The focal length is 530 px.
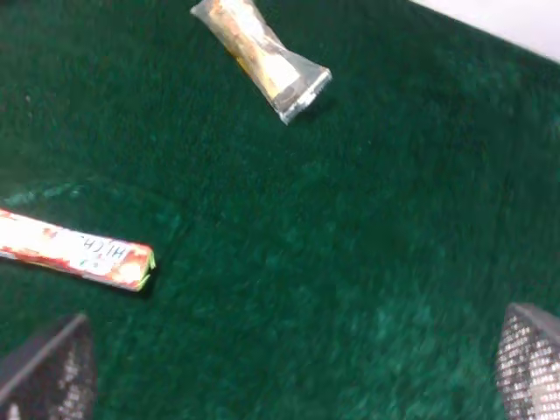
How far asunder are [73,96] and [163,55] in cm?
8.3

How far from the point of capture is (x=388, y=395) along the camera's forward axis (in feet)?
1.304

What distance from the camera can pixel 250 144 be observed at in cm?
44.4

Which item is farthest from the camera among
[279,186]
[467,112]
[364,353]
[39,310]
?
[467,112]

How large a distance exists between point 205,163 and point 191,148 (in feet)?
0.056

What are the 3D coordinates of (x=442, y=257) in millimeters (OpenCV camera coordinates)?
(133, 39, 444)

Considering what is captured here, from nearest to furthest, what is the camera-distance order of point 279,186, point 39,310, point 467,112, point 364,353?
point 39,310 < point 364,353 < point 279,186 < point 467,112

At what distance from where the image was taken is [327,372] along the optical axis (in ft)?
1.292

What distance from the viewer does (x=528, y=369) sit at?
10.1 cm

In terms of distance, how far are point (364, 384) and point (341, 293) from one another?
6.8cm

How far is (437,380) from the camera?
0.409m

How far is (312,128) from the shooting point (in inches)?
18.19

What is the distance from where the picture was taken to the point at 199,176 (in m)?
0.426

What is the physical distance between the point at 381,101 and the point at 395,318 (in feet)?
0.642

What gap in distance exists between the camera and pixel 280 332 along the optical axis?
1.301 feet

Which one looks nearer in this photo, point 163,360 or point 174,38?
point 163,360

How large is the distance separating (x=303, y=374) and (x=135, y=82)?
269 mm

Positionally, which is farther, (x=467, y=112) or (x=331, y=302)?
(x=467, y=112)

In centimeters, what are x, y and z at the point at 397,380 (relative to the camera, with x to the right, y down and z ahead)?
(8.7, 12.7, 40.2)

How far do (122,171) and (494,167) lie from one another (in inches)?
12.72

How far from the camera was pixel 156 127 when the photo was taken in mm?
433

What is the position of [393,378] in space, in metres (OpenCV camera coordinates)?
(0.083, 0.126, 0.402)

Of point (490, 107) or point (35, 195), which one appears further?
point (490, 107)
